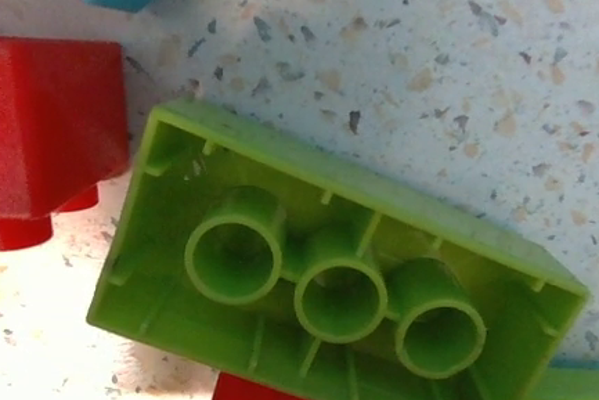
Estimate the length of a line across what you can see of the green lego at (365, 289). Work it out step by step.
Physical size ≈ 6.2 cm
Edges: (125, 205), (551, 354)
Apparent size = √((551 - 125)² + (354 - 205)²) = 451 px
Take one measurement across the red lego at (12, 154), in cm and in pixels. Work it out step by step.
Physical size ≈ 2.4 cm
Edges: (12, 38), (12, 248)
Apparent size = 248 - 38 = 210 px
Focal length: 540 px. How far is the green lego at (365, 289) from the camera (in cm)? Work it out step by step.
Depth = focal length × physical size / apparent size = 540 × 6.2 / 451 = 7.4 cm
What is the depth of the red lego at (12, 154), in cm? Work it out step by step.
Depth = focal length × physical size / apparent size = 540 × 2.4 / 210 = 6.2 cm
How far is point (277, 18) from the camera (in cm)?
8.3
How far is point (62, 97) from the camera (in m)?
0.065
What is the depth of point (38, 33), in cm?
8.3
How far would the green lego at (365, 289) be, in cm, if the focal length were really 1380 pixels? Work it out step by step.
Depth = focal length × physical size / apparent size = 1380 × 6.2 / 451 = 19.0 cm
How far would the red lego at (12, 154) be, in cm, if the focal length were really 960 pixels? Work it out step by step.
Depth = focal length × physical size / apparent size = 960 × 2.4 / 210 = 11.0 cm
